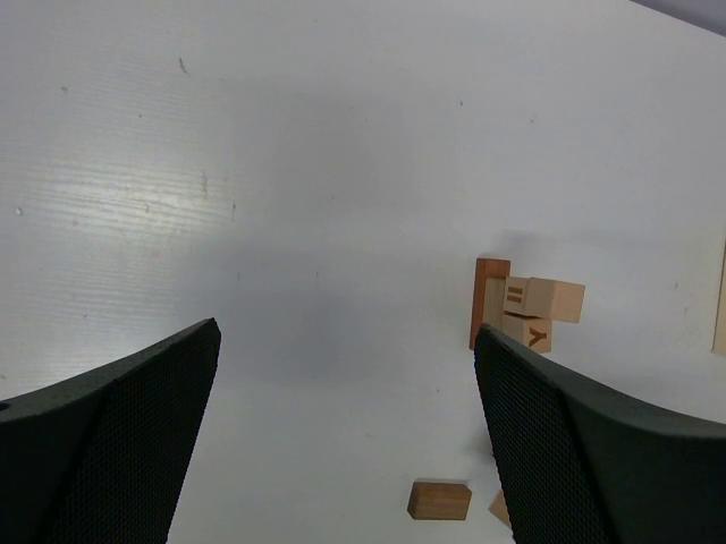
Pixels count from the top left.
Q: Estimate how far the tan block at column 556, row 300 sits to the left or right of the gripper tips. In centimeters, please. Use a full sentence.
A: The side offset from the fingertips to the tan block at column 556, row 300 works out to 15.0 centimeters to the right.
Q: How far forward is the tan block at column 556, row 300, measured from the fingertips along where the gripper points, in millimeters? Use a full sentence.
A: Moving straight along its axis, the tool tip reaches the level of the tan block at column 556, row 300 after 116 millimeters.
